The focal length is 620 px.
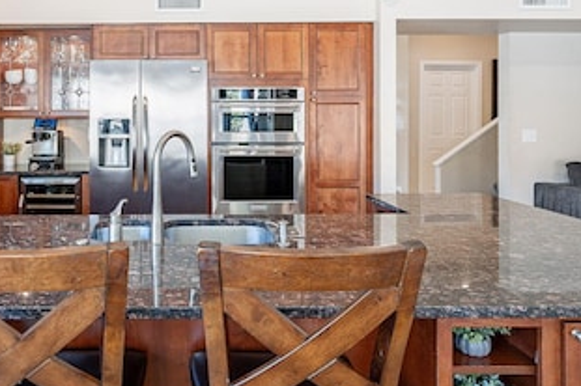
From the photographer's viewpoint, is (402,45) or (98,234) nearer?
(98,234)

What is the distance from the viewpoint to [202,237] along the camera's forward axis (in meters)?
2.58

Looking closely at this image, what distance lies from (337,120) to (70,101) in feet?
6.60

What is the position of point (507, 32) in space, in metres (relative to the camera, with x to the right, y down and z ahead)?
(1.81, -1.40, 5.64)

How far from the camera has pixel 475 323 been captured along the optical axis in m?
1.60

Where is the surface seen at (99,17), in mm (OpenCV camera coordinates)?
(-1360, -1259, 4201)

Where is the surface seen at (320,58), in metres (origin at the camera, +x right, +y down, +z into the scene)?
(0.20, -0.97, 4.48)

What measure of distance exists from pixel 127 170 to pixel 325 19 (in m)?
1.77

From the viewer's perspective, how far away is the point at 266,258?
46.1 inches

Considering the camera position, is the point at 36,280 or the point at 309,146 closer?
the point at 36,280

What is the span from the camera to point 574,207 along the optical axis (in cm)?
537

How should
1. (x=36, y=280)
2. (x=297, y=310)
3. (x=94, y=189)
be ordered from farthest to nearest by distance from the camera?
1. (x=94, y=189)
2. (x=297, y=310)
3. (x=36, y=280)

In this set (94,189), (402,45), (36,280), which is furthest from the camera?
(402,45)

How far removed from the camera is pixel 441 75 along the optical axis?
8.29 metres

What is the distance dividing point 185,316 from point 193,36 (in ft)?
10.7

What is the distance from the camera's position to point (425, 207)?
10.2ft

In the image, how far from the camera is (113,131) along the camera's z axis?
13.9 feet

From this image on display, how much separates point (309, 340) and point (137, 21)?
3.53 m

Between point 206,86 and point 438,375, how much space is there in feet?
10.2

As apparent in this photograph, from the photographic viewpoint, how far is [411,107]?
8.19m

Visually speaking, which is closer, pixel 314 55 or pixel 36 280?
pixel 36 280

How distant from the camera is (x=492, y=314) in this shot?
157 cm

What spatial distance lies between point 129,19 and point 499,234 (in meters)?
2.95
